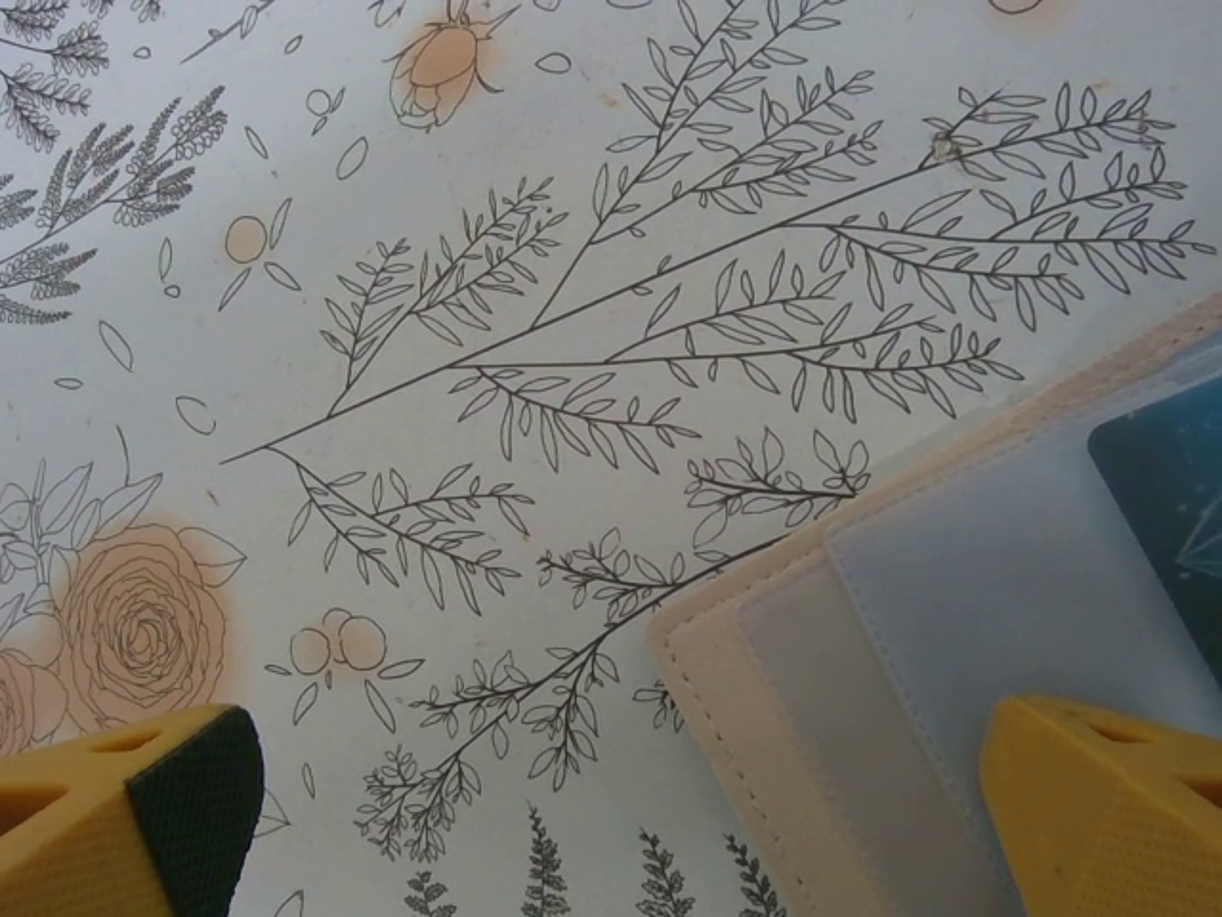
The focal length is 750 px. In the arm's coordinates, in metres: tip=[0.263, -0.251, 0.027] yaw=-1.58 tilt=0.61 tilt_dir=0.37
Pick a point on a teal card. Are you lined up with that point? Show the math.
Teal card: pixel (1169, 507)
Going straight down, the gripper lands at: (653, 705)
Error right in the picture ≈ 0.068 m
Error up in the picture ≈ 0.028 m
Picture right, in the arm's axes = (cos(yaw), sin(yaw)) = (cos(-1.58), sin(-1.58)) = (-0.009, -1.000)
Picture up, in the arm's axes = (-sin(yaw), cos(yaw)) = (1.000, -0.009)
Move = error right × picture right + error up × picture up = 0.068 × (-0.009, -1.000) + 0.028 × (1.000, -0.009) = (0.027, -0.068) m
Goal = tip + move = (0.263, -0.251) + (0.027, -0.068) = (0.290, -0.319) m
Length of the move = √(0.027² + (-0.068)²) = 0.073 m
Lined up (within 0.02 m)? 0.073 ≥ 0.02, so no
